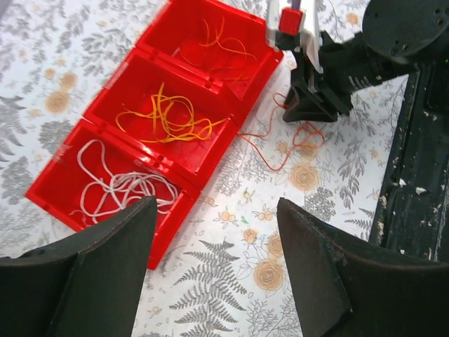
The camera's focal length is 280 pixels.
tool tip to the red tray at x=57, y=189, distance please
29.0 centimeters.
